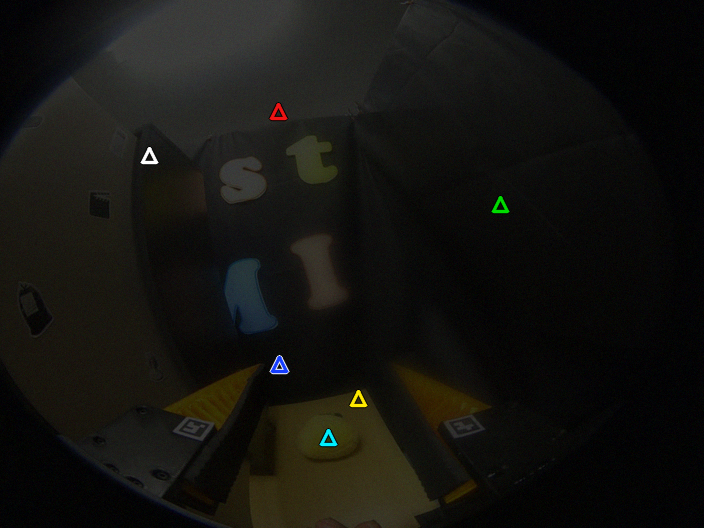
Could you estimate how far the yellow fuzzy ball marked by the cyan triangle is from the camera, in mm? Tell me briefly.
About 429mm from the camera.
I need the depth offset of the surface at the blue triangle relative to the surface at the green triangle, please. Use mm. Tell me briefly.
413mm.
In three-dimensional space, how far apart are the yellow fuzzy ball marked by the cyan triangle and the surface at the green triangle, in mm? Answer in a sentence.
I get 677mm.
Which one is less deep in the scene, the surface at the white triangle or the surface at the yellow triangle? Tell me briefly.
Closer: the surface at the white triangle
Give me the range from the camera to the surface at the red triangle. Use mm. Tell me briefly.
Around 815mm.
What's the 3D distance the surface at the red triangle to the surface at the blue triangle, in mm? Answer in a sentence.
My estimate is 1207mm.
